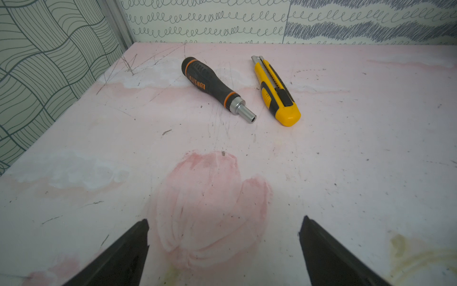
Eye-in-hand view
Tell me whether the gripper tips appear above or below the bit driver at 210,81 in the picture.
below
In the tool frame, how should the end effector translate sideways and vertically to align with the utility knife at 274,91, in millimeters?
right: 69mm; up: 42mm
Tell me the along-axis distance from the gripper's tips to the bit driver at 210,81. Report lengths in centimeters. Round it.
18cm
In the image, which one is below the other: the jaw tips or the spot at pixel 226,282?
the spot at pixel 226,282
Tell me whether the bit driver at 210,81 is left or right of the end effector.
left
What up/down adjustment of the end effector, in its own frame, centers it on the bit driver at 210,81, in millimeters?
up: 53mm
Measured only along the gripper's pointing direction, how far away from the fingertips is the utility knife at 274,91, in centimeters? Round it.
17cm
